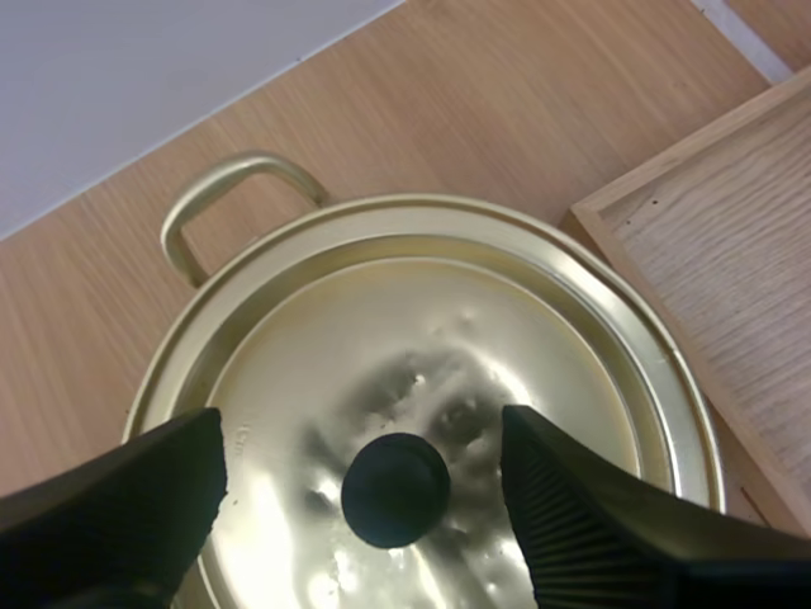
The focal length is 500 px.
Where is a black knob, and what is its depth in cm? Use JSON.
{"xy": [394, 490], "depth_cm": 11.6}
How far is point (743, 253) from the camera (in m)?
0.209
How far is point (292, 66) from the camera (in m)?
0.260
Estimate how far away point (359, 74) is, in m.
0.256
